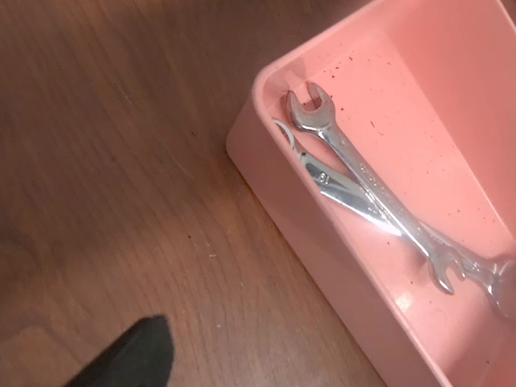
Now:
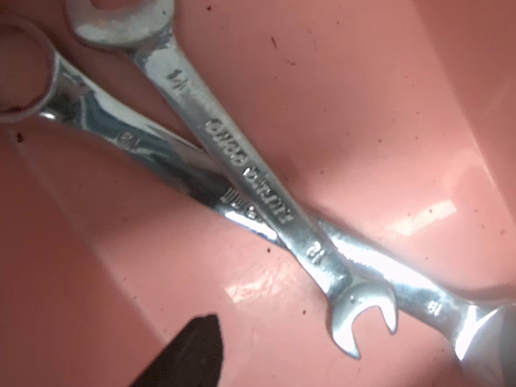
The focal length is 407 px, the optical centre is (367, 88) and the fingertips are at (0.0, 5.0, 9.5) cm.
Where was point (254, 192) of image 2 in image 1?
[383, 203]
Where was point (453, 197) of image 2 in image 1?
[466, 202]
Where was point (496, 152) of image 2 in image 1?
[482, 174]
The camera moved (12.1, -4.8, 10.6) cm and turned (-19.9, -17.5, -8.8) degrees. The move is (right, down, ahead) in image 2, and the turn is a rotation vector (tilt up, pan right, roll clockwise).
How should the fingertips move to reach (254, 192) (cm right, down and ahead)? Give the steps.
Match in image 1: (383, 203)
Lens distortion: small
Without the rotation = (383, 203) rotated by (19.9, 17.5, 8.8) degrees = (503, 71)
Disparity in x = 503 - 254 = 249 px
Pixels from centre = 503 - 367 = 136 px
Depth = (focal length * move right - pixels from centre * move ahead) / disparity = (407 * 12.1 - 136 * 10.6) / 249 = (4924.7 - 1441.6) / 249 = 3483.1 / 249 = 14.0 cm
Right of the camera: about -3.9 cm
Down from the camera: about 3.4 cm
From the fingertips = (right, down, depth) - fingertips = (-3.9, 3.4, 14.0) - (0.0, 5.0, 9.5) = (-3.9, -1.6, 4.5) cm
Is that point where the fingertips would close? no
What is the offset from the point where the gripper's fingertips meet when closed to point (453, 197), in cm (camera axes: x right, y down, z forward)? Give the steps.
Match in image 1: (466, 202)
Lens distortion: small
Without the rotation = (466, 202) rotated by (19.9, 17.5, 8.8) degrees = (596, 87)
Disparity in x = 596 - 453 = 143 px
Pixels from centre = 596 - 367 = 229 px
Depth = (focal length * move right - pixels from centre * move ahead) / disparity = (407 * 12.1 - 229 * 10.6) / 143 = (4924.7 - 2427.4) / 143 = 2497.3 / 143 = 17.5 cm
Right of the camera: about 3.7 cm
Down from the camera: about 4.4 cm
From the fingertips = (right, down, depth) - fingertips = (3.7, 4.4, 17.5) - (0.0, 5.0, 9.5) = (3.7, -0.6, 8.0) cm
Is that point where the fingertips would close? no
